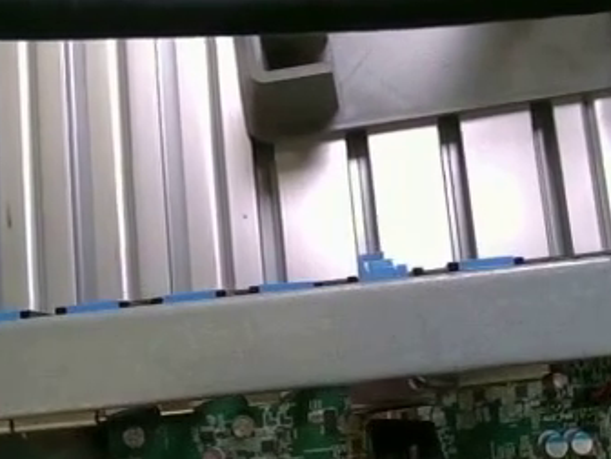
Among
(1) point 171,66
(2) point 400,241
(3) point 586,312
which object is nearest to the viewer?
(3) point 586,312

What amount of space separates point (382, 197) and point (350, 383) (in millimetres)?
185

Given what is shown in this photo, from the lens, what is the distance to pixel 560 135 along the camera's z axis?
0.980ft

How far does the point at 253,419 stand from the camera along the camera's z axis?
271mm

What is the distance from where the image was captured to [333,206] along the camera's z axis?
301mm

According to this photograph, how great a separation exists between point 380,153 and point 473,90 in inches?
1.85

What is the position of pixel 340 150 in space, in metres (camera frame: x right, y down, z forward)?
(0.015, -0.033, 0.305)

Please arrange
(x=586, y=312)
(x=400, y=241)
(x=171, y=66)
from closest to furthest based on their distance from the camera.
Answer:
(x=586, y=312) < (x=400, y=241) < (x=171, y=66)

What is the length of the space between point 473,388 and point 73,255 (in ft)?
0.568

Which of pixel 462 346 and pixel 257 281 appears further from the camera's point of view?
pixel 257 281

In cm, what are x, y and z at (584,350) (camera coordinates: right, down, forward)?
(4.7, 2.0, 11.7)

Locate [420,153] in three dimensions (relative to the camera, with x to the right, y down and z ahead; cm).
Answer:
(4.9, -3.2, 30.2)

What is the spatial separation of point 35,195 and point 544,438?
0.755ft

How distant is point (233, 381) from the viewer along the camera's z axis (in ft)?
0.397

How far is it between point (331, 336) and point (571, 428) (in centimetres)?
17.4

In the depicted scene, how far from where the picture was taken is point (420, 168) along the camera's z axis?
0.301 m

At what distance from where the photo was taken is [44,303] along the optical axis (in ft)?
0.997

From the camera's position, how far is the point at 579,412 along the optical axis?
25.8 centimetres

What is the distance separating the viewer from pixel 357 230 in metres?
0.298

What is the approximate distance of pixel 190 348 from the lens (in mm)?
122

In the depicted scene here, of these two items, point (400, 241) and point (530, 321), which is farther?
point (400, 241)

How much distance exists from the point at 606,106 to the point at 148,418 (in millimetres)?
227
